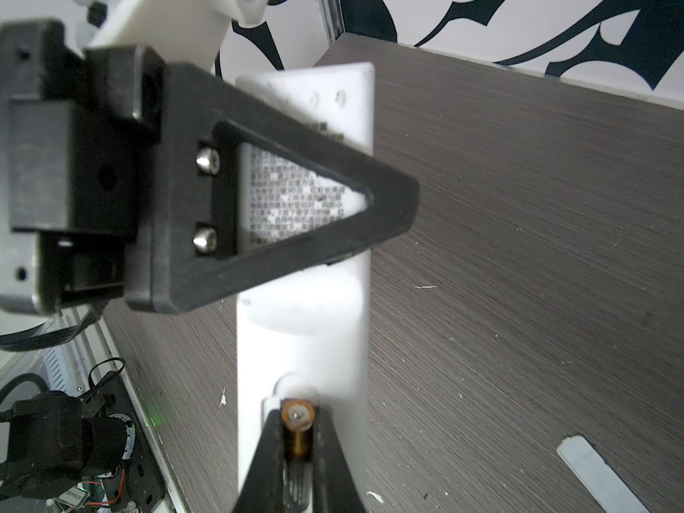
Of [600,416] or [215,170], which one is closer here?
[215,170]

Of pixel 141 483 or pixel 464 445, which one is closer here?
pixel 464 445

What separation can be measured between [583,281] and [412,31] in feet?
1.607

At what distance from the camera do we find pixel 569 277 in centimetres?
34.4

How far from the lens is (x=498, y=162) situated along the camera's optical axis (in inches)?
16.54

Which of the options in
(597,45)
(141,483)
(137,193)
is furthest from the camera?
(597,45)

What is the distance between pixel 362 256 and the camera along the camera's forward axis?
97 mm

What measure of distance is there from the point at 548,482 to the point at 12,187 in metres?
0.391

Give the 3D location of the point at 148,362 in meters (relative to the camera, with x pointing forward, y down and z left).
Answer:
(0.405, 0.154, 0.303)

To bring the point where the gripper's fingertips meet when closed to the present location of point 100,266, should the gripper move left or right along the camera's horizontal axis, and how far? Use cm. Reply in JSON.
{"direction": "left", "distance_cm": 5.1}

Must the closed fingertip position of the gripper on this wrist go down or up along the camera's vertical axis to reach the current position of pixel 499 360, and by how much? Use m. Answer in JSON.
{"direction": "down", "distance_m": 0.049}

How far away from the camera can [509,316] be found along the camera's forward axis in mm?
339

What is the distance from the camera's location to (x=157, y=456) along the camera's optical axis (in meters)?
0.344

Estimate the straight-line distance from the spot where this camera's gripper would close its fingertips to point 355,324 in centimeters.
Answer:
3.7

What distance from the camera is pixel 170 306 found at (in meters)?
0.074

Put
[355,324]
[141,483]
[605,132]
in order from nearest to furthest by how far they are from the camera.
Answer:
[355,324], [141,483], [605,132]

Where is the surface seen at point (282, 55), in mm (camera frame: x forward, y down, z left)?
(604, -400, 130)

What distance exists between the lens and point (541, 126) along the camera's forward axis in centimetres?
42.8

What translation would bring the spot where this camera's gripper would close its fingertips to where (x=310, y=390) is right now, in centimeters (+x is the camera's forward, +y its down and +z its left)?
(0.3, -0.9, -0.5)

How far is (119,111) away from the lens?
0.065 metres

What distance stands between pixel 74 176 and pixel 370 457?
34.1cm

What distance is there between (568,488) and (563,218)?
9.87 inches

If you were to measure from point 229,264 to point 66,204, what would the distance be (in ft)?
0.128

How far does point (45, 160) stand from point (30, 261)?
22 millimetres

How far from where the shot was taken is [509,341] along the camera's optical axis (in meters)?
0.329

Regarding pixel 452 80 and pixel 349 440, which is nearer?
pixel 349 440

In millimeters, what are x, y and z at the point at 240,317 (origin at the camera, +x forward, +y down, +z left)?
(98, 20, 37)
